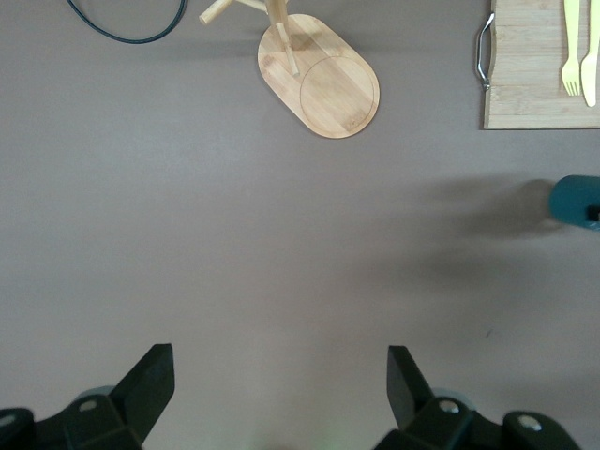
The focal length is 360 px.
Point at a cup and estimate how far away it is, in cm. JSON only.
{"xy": [574, 198], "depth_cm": 55.1}
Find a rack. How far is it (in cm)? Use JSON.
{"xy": [324, 80], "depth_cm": 58.5}
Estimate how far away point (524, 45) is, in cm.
56.5
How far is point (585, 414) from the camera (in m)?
0.674
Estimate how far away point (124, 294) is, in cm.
65.5
